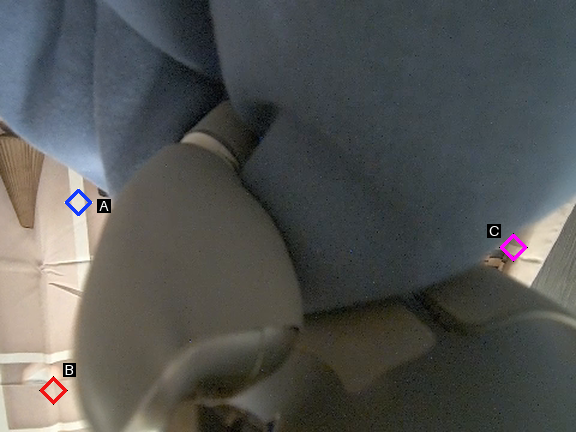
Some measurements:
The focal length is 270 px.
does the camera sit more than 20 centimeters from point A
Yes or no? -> Yes
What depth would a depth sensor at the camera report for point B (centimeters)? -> 40.1 centimeters
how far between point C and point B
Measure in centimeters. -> 93.4 centimeters
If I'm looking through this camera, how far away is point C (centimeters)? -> 64.6 centimeters
